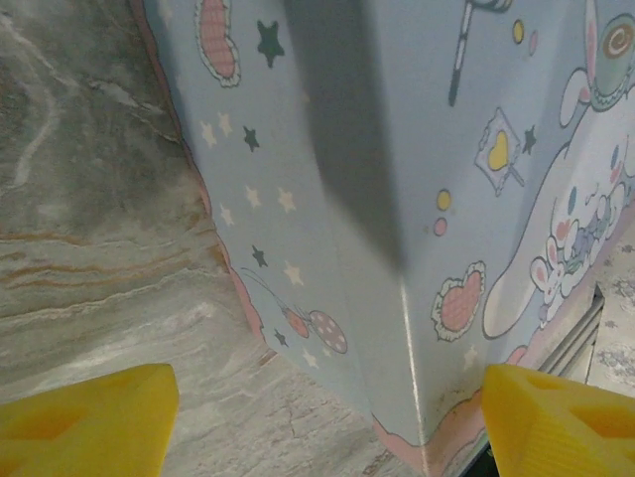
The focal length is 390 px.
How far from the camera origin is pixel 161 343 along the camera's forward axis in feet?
0.378

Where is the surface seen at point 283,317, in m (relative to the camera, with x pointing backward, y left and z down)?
(-0.105, 0.010, 0.021)

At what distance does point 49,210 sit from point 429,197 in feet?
0.279

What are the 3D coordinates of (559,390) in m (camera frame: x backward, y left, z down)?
(-0.075, -0.046, 0.029)

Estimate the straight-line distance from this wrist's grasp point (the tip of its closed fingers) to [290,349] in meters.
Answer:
0.022

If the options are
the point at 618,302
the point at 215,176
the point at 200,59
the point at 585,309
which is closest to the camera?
the point at 200,59

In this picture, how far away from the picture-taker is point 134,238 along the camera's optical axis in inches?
4.07

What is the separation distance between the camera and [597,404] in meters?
0.069

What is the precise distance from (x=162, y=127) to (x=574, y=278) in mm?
133

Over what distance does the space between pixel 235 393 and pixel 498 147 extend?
11.8 centimetres

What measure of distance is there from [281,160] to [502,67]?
0.039 m

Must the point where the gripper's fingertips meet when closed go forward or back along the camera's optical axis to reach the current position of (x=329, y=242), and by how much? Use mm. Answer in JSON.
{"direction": "back", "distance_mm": 24}

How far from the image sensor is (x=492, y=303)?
0.273 feet

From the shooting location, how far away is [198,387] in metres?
0.128

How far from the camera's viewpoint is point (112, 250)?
3.95 inches

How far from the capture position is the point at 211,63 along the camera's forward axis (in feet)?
0.237

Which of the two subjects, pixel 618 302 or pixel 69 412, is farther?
pixel 618 302

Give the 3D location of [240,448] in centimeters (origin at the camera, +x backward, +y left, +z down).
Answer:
(-14.7, 3.1, 7.9)

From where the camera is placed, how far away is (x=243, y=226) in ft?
0.313

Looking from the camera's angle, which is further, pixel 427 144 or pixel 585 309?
pixel 585 309

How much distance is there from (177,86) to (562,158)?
3.60 inches

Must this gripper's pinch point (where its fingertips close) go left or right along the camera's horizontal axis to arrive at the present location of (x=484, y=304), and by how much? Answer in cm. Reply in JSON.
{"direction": "right", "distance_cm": 3.3}

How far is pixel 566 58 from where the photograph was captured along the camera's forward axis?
77 mm

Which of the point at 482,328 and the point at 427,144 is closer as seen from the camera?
the point at 427,144

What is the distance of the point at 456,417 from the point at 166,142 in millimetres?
98

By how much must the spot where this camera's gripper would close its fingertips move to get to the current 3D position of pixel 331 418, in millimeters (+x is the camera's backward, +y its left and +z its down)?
(-88, -3, 49)

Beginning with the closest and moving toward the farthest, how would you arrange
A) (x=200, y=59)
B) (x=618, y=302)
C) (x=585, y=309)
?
(x=200, y=59) < (x=585, y=309) < (x=618, y=302)
